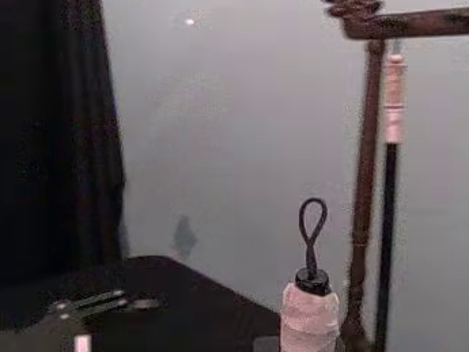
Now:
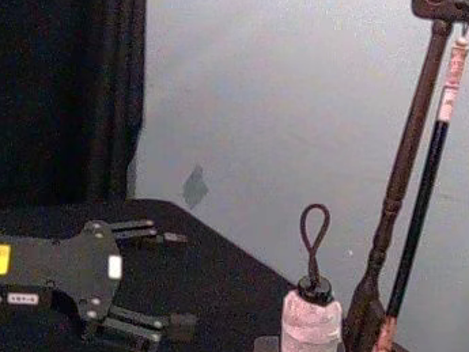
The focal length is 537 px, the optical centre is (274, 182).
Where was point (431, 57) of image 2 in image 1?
[370, 79]
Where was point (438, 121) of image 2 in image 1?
[388, 144]
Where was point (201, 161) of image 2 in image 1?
[186, 209]
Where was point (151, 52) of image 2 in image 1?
[120, 107]
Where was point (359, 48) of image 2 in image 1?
[316, 73]
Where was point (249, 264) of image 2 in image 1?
[246, 307]
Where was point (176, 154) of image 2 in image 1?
[160, 205]
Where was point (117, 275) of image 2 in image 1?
out of view
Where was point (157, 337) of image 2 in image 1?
out of view
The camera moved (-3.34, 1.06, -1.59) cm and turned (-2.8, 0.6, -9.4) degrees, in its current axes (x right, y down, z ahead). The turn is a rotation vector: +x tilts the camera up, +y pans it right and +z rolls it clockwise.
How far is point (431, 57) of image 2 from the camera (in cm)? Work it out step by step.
In image 1: (370, 79)
Lens distortion: small
Without the rotation = (370, 79) rotated by (2.8, -0.6, 9.4) degrees = (383, 69)
Disparity in x = 383 - 431 = -48 px
Pixels from centre = 383 - 274 = 109 px
Depth = (focal length × move right - pixels from centre × move ahead) / disparity = (537 × (-3.34) - 109 × (-1.59)) / (-48) = (-1793.58 - (-173.31)) / (-48) = -1620.27 / (-48) = 33.8 cm
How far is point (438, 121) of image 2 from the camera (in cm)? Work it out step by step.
In image 1: (388, 144)
Lens distortion: small
Without the rotation = (388, 144) rotated by (2.8, -0.6, 9.4) degrees = (389, 136)
Disparity in x = 389 - 438 = -49 px
Pixels from centre = 389 - 274 = 115 px
Depth = (focal length × move right - pixels from centre × move ahead) / disparity = (537 × (-3.34) - 115 × (-1.59)) / (-49) = (-1793.58 - (-182.85)) / (-49) = -1610.73 / (-49) = 32.9 cm
